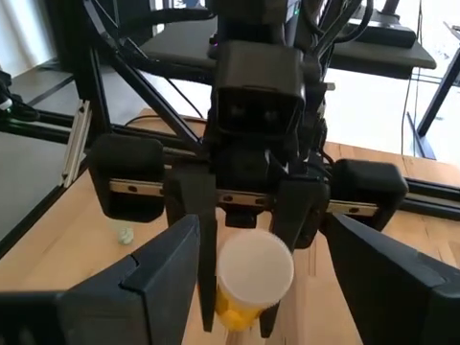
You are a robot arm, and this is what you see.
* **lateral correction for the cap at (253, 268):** 0.006m to the left.
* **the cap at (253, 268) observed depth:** 0.103m.
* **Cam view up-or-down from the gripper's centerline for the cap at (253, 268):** Down.
